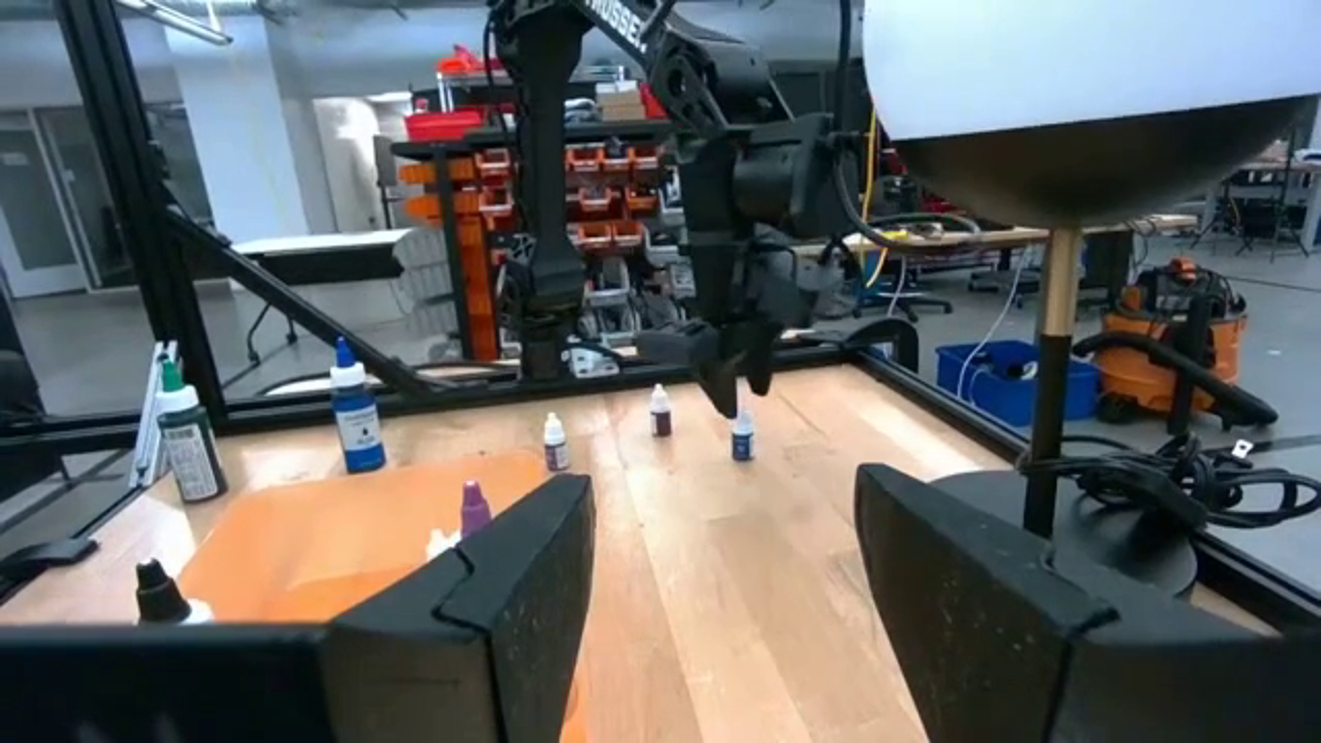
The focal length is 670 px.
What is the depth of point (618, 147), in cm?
221.5
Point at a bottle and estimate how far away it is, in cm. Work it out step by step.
Position in the image: (180, 415)
Edge pixels: (164, 359), (205, 497)
Size in pixels = √((205 - 164)² + (497 - 359)²) = 144 px
Real size ≈ 12.2 cm
Distance from the camera = focal length × real size / size in pixels = 670 × 12.2 / 144 = 56.8 cm
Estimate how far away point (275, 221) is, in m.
4.535
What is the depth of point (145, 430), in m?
0.626
